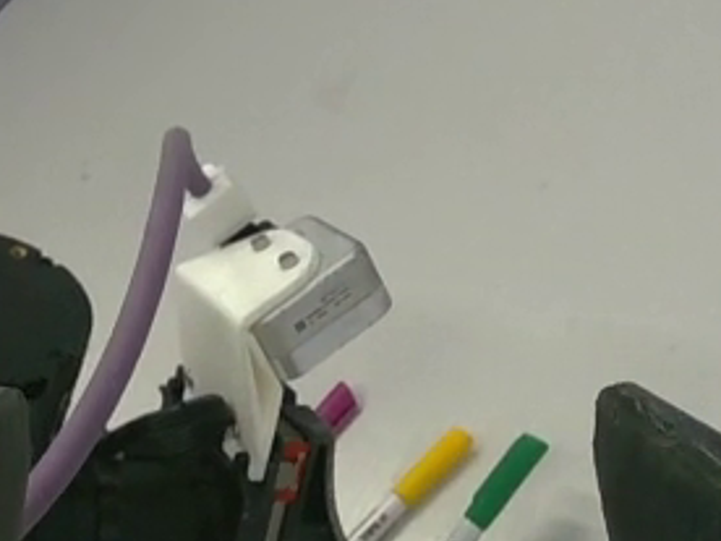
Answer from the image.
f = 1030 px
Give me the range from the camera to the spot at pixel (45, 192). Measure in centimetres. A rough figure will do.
About 68 centimetres
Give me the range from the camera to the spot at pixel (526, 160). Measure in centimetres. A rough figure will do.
About 57 centimetres
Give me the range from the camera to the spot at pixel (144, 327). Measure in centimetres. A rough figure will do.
About 26 centimetres
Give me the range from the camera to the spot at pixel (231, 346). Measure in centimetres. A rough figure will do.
About 29 centimetres
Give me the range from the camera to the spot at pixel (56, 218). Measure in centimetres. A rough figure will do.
About 66 centimetres
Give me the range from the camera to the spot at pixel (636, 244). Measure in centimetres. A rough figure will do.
About 51 centimetres
